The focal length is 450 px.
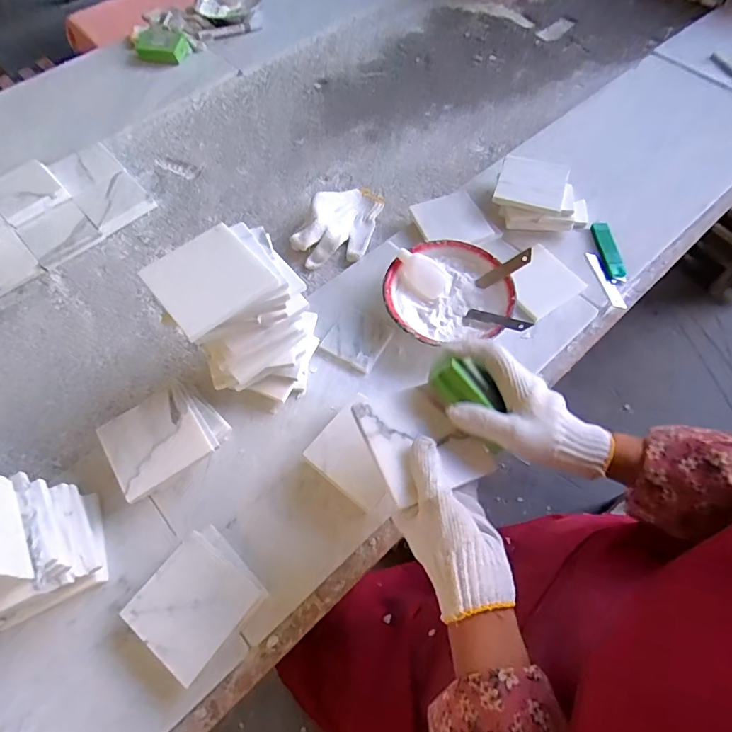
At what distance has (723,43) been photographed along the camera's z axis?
35.06 inches

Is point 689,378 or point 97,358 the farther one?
point 689,378

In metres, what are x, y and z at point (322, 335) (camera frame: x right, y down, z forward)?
(-0.060, -0.043, 0.621)

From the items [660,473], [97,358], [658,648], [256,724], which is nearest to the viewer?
[658,648]

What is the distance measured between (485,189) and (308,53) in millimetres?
603

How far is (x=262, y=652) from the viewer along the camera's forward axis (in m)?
0.473

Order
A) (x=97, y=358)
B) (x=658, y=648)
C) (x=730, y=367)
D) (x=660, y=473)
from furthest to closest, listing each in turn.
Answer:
(x=730, y=367), (x=97, y=358), (x=660, y=473), (x=658, y=648)

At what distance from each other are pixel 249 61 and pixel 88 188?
19.29 inches

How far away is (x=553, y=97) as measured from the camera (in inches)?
35.32

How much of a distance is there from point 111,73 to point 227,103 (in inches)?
10.60

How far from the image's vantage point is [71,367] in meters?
0.637

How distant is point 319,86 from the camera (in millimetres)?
960

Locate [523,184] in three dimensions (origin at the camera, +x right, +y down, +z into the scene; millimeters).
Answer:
(243, -280, 692)

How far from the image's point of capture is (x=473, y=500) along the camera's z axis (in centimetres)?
38.4

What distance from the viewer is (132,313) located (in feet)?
2.230

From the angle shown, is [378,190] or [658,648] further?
[378,190]

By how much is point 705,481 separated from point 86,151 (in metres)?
1.046

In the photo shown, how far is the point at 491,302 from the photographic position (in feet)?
2.049

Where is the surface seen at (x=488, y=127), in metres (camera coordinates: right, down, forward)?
(0.233, -0.457, 0.857)

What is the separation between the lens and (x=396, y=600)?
0.576 meters

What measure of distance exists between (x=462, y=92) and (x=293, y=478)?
2.797ft

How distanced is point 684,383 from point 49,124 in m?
1.940

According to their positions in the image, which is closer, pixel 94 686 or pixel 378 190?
pixel 94 686
